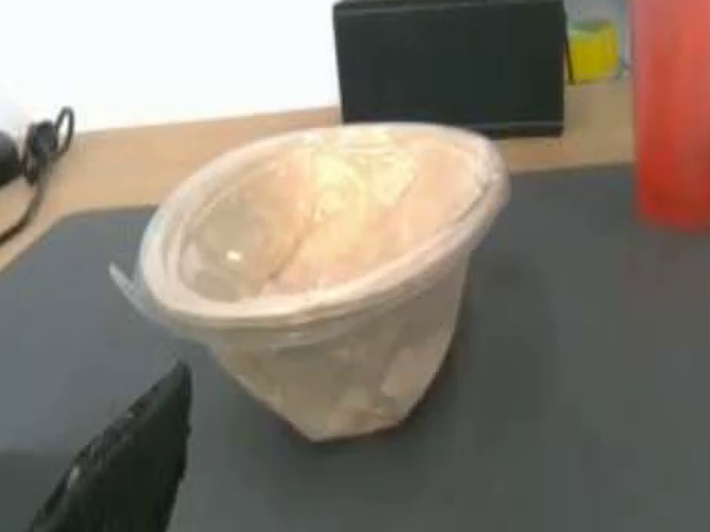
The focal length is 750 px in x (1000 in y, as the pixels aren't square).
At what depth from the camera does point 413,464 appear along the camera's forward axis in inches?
12.14

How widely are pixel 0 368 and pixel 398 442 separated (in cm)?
26.2

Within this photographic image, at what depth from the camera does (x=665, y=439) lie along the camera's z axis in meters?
0.29

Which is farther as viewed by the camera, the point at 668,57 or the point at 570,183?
the point at 570,183

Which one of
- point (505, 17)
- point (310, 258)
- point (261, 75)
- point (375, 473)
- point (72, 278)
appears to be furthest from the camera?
point (261, 75)

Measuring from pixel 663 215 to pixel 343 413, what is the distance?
0.844 feet

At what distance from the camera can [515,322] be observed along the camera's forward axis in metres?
0.39

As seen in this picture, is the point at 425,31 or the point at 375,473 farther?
the point at 425,31

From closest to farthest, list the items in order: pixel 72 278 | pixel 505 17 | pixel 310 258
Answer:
pixel 310 258 → pixel 72 278 → pixel 505 17

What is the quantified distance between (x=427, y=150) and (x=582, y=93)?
451 mm

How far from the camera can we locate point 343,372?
0.30 meters

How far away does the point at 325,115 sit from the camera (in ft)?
2.71

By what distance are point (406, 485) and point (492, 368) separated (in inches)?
3.33

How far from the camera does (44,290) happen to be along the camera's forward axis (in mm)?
546

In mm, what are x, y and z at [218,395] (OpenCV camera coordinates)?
(-68, 50, 384)

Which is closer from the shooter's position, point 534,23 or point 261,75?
point 534,23

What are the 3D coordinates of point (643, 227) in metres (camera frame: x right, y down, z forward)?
(0.186, -0.018, 0.468)

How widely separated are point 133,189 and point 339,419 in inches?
18.05

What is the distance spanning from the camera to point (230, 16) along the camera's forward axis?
86.3 cm

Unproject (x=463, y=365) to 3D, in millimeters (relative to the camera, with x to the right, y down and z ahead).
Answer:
(55, 37, 366)

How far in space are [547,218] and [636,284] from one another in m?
0.11

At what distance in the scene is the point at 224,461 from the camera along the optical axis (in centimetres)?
33.5

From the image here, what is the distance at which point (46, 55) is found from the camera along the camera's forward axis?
35.87 inches
